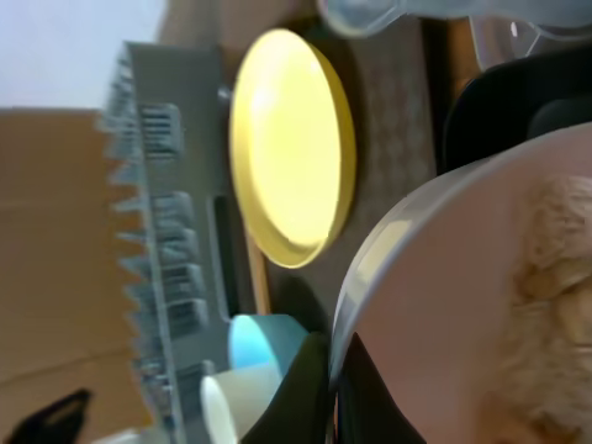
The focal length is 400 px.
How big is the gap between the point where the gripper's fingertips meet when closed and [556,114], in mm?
133

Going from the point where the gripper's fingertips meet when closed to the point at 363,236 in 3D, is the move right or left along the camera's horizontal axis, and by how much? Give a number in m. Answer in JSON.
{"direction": "right", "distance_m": 0.039}

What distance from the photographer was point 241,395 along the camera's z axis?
1.049ft

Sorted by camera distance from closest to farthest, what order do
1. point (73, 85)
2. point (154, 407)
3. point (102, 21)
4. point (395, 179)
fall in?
point (395, 179) < point (154, 407) < point (102, 21) < point (73, 85)

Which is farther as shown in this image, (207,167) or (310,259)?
(207,167)

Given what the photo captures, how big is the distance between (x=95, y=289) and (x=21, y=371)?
0.235m

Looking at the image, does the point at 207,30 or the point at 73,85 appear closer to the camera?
the point at 207,30

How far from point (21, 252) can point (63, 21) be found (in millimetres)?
542

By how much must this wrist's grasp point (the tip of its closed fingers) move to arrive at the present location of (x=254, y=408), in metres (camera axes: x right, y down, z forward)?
(-0.038, 0.110, 0.218)

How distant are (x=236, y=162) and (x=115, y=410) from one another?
0.922m

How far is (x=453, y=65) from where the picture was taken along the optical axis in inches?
7.36

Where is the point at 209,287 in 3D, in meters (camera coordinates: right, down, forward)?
(-0.096, 0.073, 0.454)

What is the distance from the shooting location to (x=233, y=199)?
18.14 inches

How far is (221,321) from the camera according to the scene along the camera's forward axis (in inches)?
18.05

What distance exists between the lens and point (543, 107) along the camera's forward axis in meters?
0.152

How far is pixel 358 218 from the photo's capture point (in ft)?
0.887

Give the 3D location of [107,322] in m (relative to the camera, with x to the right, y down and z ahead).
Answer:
(-0.457, 0.246, 1.008)

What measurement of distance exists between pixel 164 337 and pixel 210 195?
15.9 centimetres

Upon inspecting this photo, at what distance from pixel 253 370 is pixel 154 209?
200mm

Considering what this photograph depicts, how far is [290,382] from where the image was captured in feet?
0.228

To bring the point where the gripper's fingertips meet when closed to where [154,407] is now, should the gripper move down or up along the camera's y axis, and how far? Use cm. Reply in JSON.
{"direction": "down", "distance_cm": 24.2}

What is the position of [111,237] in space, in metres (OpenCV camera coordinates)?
(-0.445, 0.037, 1.002)

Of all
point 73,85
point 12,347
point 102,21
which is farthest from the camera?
point 12,347

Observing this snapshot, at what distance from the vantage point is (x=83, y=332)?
39.07 inches

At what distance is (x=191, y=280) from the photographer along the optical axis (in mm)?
447

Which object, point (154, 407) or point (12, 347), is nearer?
point (154, 407)

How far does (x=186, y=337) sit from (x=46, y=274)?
685 millimetres
